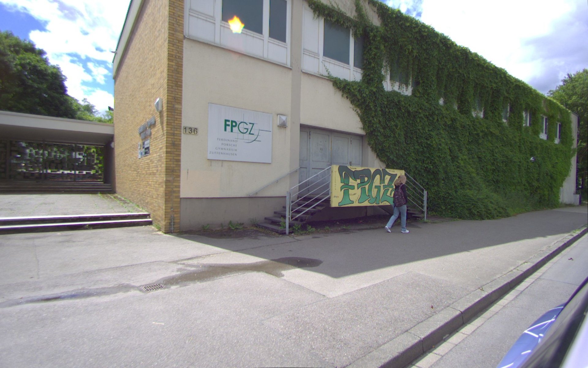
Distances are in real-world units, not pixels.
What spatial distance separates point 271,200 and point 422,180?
25.2ft

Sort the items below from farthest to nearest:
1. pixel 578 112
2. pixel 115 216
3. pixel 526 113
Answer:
pixel 578 112, pixel 526 113, pixel 115 216

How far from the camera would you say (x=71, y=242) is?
20.3 feet

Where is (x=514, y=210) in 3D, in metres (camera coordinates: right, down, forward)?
(11.92, 1.54, 16.17)

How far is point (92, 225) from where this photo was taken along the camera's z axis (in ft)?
26.0

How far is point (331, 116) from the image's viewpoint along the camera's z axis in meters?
10.7

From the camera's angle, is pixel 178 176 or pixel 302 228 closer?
pixel 178 176

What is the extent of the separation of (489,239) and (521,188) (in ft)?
49.2

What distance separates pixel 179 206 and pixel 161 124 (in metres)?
2.14

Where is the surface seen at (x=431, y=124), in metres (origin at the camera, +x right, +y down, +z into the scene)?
(6.39, -2.41, 13.75)

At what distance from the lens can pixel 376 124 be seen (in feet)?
38.2

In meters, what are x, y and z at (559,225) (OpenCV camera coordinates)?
(10.58, 1.72, 11.95)

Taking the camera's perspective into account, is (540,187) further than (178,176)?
Yes

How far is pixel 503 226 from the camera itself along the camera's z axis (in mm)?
10912

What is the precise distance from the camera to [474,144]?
1597 cm

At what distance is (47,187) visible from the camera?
17.3m

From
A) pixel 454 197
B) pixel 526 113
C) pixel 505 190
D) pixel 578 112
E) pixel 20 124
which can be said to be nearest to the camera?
pixel 454 197

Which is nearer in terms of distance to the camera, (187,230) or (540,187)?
(187,230)

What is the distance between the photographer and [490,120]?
1733 centimetres

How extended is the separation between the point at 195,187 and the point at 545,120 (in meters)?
29.9

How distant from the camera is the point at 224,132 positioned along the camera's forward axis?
8.35 meters

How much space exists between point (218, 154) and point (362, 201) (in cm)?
451

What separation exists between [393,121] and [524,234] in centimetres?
573
